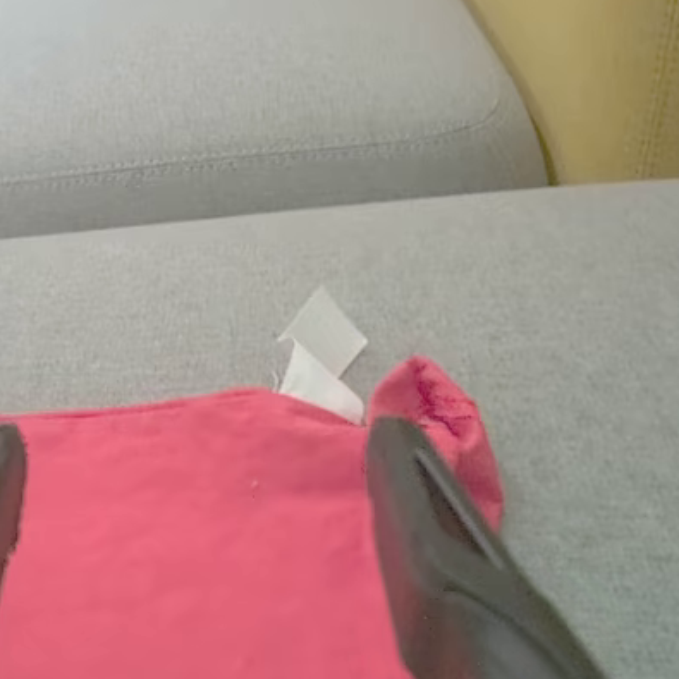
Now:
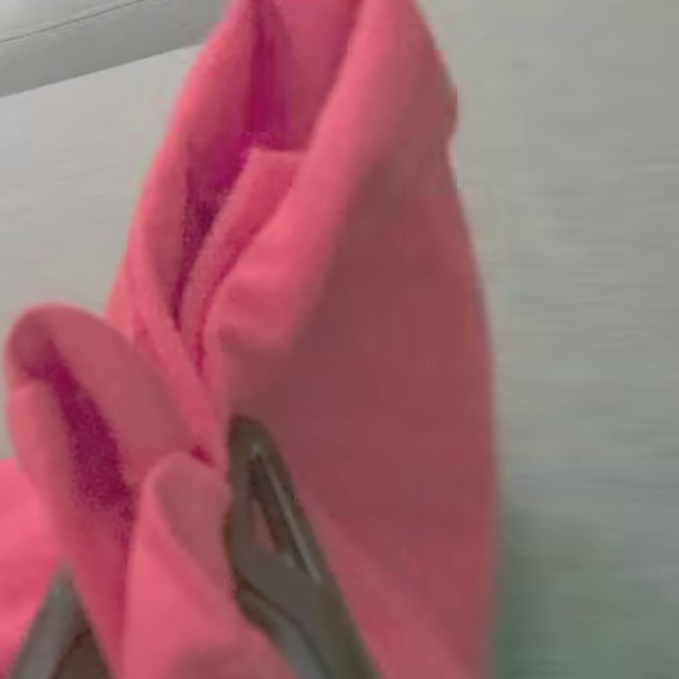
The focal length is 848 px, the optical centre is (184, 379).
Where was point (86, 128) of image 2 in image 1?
out of view
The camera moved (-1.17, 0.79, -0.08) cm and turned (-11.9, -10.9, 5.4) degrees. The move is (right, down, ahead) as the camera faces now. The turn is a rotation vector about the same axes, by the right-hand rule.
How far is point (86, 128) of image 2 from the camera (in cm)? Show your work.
Same point in image 1: out of view, so can't triangulate
Depth by eye ≈ 37.9 cm
